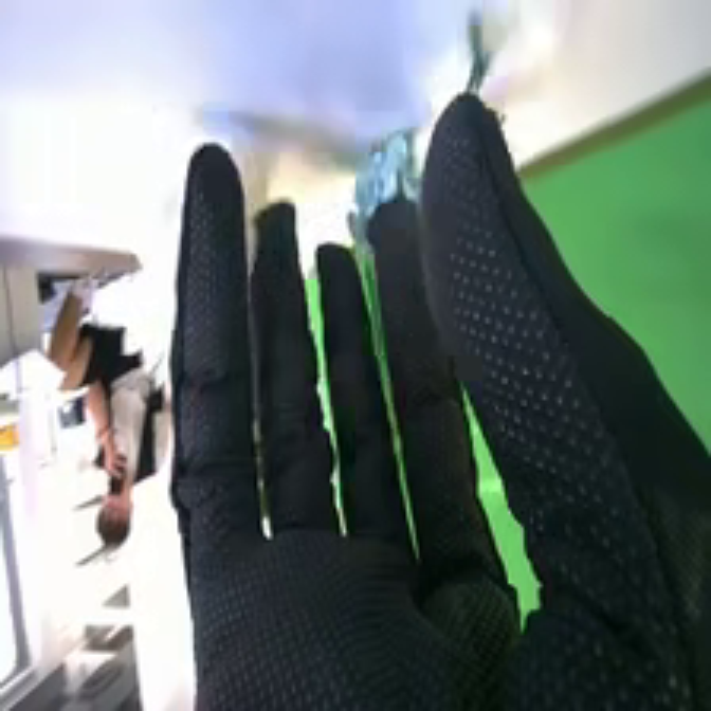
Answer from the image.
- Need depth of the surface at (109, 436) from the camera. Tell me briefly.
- The distance between the lens and the surface at (109, 436) is 2122 millimetres.
